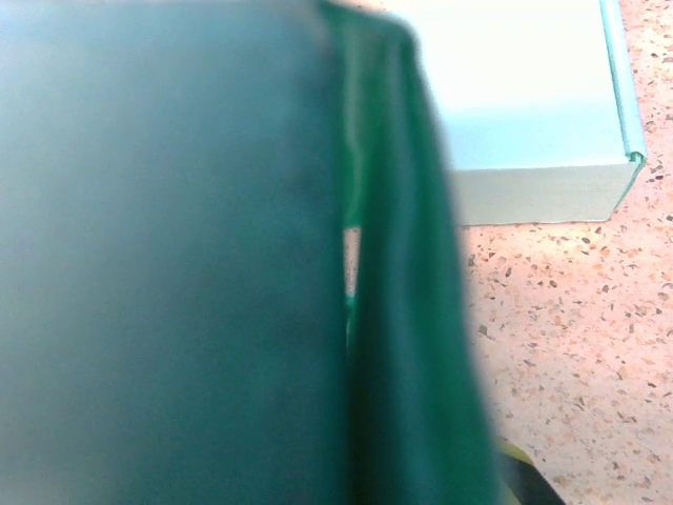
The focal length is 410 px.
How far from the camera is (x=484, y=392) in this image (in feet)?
0.52

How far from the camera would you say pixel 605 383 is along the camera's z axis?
0.15 meters

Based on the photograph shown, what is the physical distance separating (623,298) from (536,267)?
33mm

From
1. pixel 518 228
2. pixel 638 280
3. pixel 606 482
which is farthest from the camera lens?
pixel 518 228

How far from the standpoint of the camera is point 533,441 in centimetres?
14.9

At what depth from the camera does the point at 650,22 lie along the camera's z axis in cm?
21.1

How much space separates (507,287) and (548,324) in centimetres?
2.1

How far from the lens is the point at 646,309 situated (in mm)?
157

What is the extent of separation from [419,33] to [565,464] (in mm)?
191

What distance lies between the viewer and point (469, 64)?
178 mm

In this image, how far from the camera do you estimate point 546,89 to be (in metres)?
0.16

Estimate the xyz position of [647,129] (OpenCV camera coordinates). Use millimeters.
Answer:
(142, -58, 187)

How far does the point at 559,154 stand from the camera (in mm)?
149

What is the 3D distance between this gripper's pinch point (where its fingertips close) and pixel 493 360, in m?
0.09

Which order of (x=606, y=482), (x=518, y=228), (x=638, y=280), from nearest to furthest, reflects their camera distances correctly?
(x=606, y=482) < (x=638, y=280) < (x=518, y=228)

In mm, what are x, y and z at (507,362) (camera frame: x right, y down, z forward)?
(67, 42, 163)

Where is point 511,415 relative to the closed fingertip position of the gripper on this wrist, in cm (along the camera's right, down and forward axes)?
(6.4, 2.5, 6.2)

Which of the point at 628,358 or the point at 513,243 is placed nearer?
the point at 628,358

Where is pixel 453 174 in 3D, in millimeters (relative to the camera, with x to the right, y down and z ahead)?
(45, -32, 161)

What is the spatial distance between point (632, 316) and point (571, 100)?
0.09 meters

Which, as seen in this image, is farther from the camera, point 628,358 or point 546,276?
point 546,276

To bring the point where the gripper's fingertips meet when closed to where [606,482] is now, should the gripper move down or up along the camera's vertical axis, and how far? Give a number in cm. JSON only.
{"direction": "down", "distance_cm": 4.2}

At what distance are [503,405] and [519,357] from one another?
0.066 ft

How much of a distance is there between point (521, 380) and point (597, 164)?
84 millimetres

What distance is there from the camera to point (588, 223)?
0.18 metres
